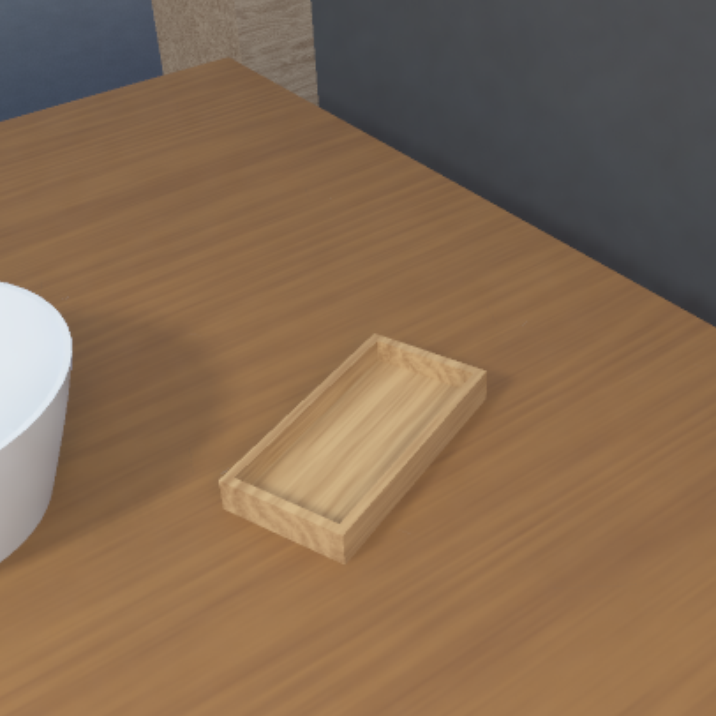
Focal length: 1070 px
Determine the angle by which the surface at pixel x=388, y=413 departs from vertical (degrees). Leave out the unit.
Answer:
90
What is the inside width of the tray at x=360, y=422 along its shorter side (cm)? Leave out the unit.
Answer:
5
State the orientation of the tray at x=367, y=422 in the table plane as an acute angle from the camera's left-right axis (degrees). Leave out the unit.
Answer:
57
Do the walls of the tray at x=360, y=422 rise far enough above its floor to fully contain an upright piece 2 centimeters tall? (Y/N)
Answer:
N
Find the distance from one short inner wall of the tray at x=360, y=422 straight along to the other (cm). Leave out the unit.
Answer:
10
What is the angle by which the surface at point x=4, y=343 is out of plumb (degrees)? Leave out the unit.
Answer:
17
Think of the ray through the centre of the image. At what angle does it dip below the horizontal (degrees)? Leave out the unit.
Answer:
37
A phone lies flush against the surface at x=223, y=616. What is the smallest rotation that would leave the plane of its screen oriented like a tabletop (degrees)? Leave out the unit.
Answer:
0
